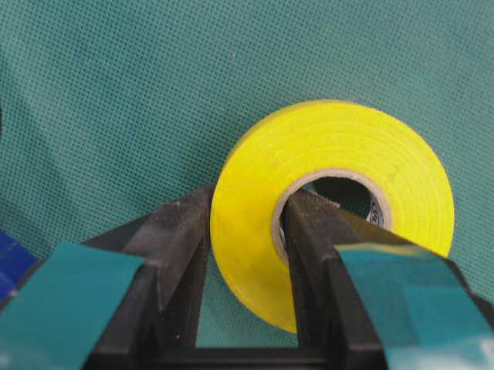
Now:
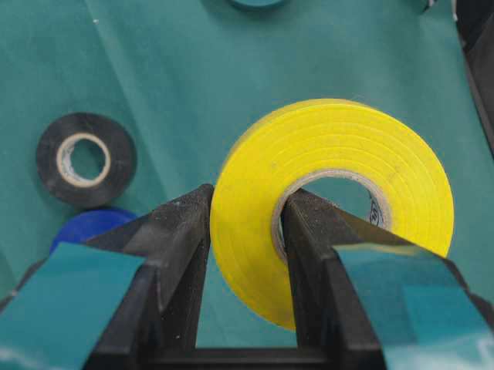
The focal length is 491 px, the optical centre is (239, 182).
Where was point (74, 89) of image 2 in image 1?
out of view
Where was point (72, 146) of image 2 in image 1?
out of view
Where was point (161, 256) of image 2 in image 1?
on the gripper
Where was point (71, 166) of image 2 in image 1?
out of view
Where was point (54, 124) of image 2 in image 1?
out of view
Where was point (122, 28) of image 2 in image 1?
out of view
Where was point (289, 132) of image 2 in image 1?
moved
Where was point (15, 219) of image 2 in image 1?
out of view
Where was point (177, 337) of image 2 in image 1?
on the gripper
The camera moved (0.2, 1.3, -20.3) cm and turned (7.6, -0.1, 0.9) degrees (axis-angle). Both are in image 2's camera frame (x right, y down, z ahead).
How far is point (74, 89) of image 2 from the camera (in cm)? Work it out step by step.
Same point in image 1: out of view, so can't triangulate
Estimated depth ≈ 36.1 cm
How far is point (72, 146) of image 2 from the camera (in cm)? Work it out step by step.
Same point in image 1: out of view, so can't triangulate
Estimated depth ≈ 35.7 cm
